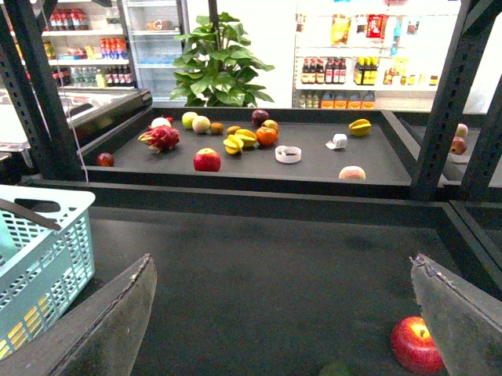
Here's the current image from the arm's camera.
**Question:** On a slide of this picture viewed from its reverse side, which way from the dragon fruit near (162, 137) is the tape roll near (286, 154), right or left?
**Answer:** Left.

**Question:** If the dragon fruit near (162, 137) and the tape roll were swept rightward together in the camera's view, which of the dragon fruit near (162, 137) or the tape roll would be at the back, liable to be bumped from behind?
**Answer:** The dragon fruit.

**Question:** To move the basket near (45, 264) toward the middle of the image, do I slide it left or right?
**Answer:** Right.

